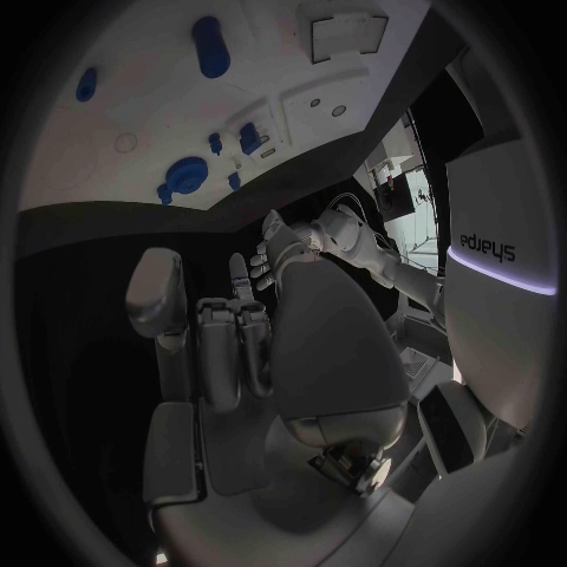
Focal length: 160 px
Q1. What's the depth to point (422,251)?
a) 1.37m
b) 3.47m
c) 0.86m
d) 2.18m
A1. d

Q2. By how much does the camera's distance to point (398,202) exceed its distance to point (223,109)?
a) 1.15m
b) 0.26m
c) 2.44m
d) 0.55m
A2. a

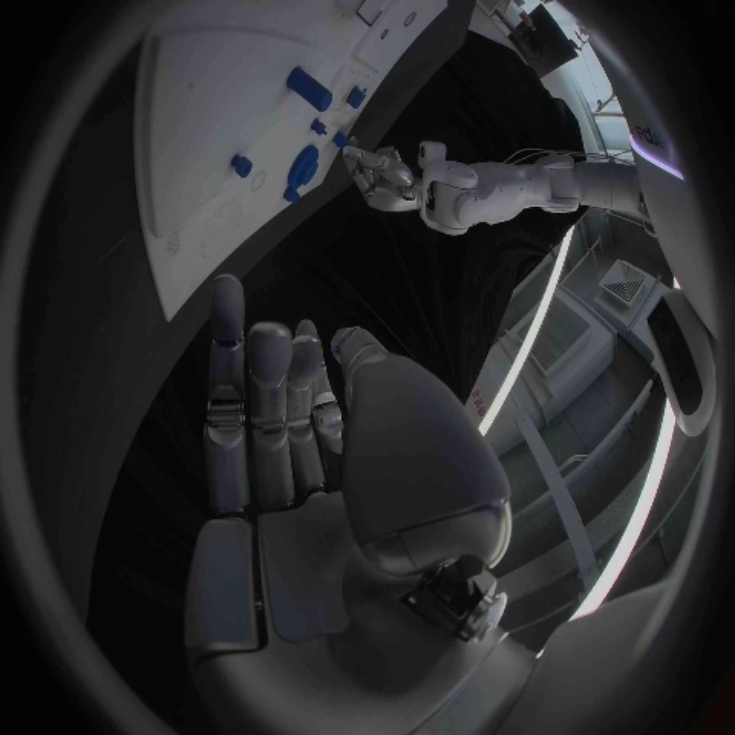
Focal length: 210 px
Q3. What's the depth to point (325,176)?
a) 0.11m
b) 0.41m
c) 0.81m
d) 0.21m
A3. b

Q4. By how much does the camera's distance to point (521,427) exceed its distance to point (253,201)?
a) 2.71m
b) 1.48m
A4. b

